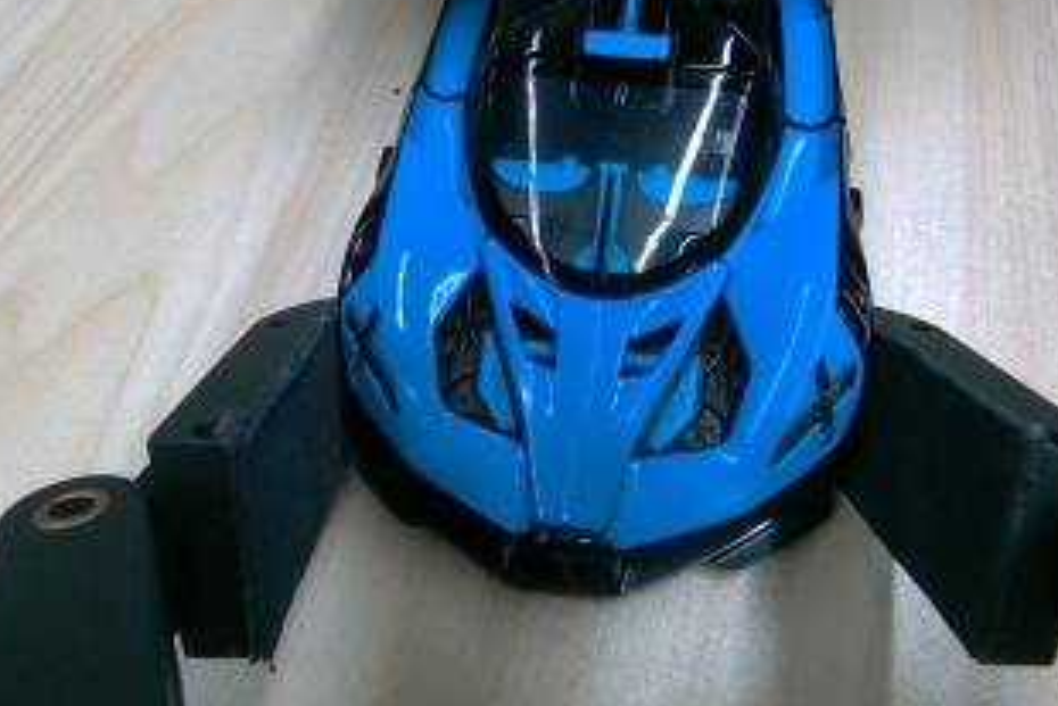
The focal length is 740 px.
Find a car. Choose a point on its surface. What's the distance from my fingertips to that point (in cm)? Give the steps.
Where the fingertips would meet: at (589, 343), depth ≈ 11.2 cm
Car: at (605, 291), depth ≈ 8.1 cm
Forward = object depth − fingertip depth = 8.1 − 11.2 = -3.1 cm
Right of the fingertips ≈ -0.1 cm
Down from the fingertips ≈ -0.7 cm
Distance = √(forward² + right² + down²) = √((-3.1)² + (-0.1)² + (-0.7)²) = 3.2 cm
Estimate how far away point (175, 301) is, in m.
0.12
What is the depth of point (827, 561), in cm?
9.7
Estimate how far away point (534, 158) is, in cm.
8.8
